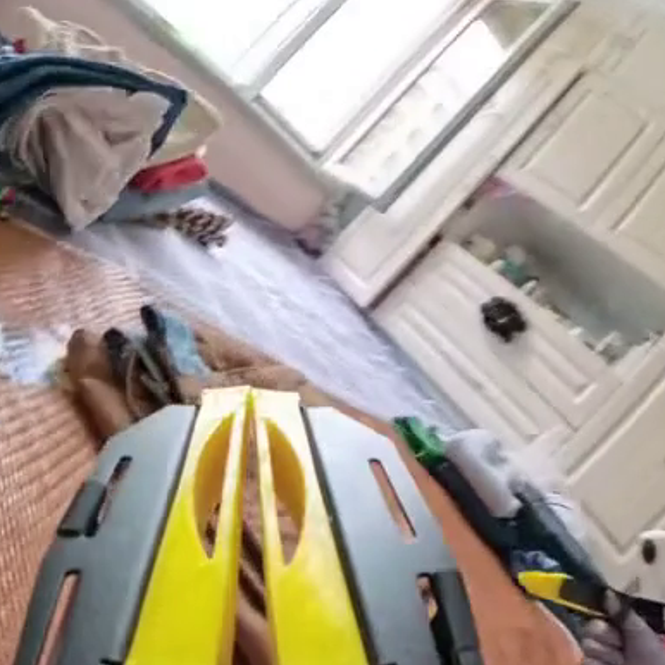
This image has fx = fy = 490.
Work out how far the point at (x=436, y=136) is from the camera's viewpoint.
Maybe 284.7 cm.
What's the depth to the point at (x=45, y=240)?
55.2 cm or so.
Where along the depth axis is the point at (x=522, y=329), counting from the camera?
Maybe 237.7 cm.
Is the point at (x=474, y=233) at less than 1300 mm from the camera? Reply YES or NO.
NO
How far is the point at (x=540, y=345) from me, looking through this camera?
I'd say 230.4 cm.
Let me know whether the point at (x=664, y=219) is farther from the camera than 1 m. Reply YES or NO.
YES
